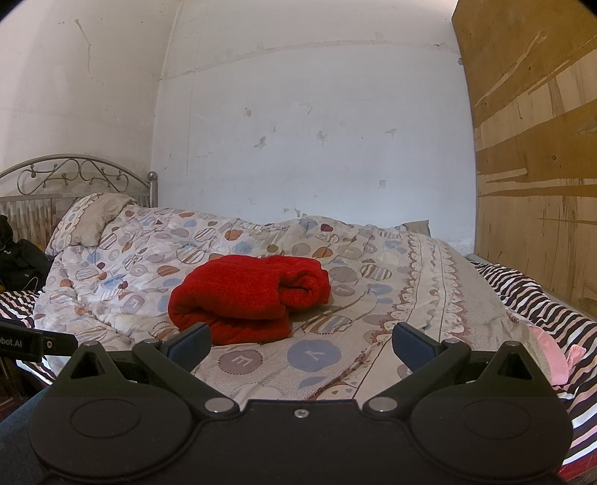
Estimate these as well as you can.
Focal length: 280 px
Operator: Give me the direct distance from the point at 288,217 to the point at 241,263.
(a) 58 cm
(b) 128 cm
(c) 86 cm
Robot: b
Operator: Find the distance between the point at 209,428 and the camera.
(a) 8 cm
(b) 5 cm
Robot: b
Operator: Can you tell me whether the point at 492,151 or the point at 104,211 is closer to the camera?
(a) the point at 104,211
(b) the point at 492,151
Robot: a
